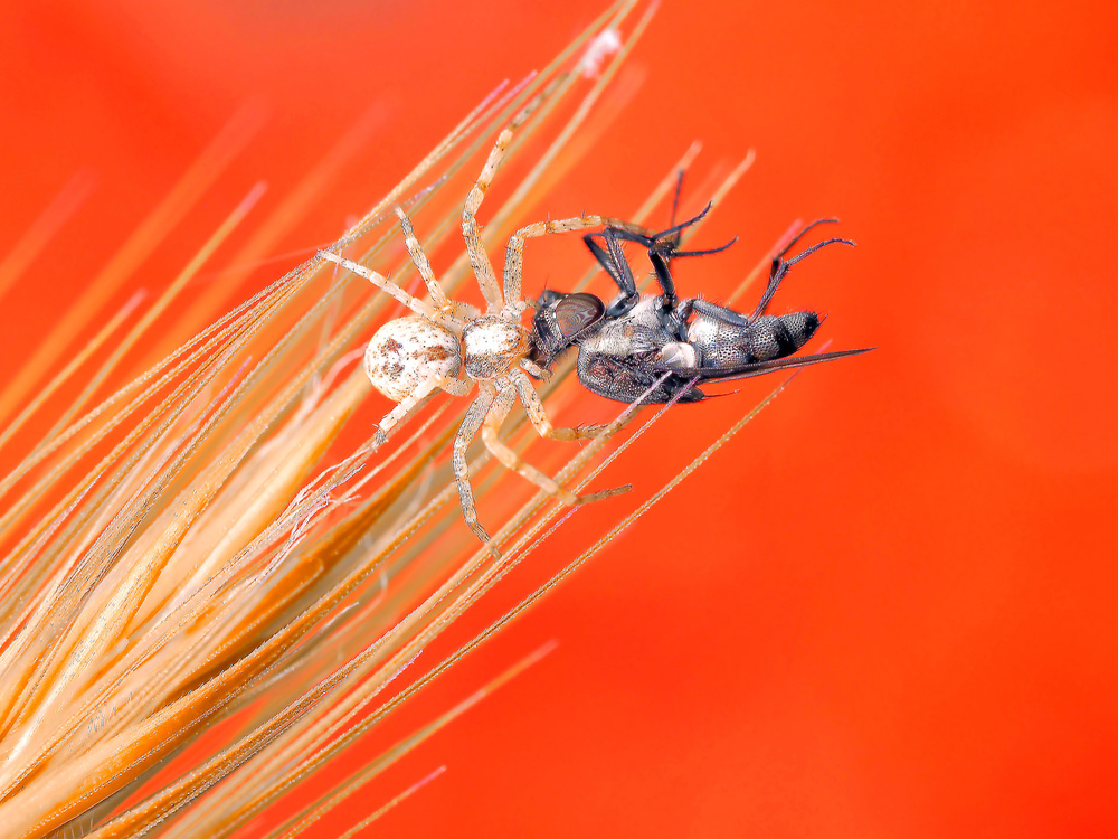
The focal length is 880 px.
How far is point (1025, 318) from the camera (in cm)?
2.7
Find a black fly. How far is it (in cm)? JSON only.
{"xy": [672, 326], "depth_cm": 2.2}
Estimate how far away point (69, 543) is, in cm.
2.0
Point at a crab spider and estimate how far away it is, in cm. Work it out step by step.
Pixel: (471, 342)
Opposite edges: (494, 550), (514, 118)
Apparent size = √((514 - 494)² + (550 - 118)²) = 432 px
Physical size ≈ 1.2 cm
Depth = focal length × physical size / apparent size = 880 × 1.2 / 432 = 2.4 cm
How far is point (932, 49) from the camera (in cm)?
2.6
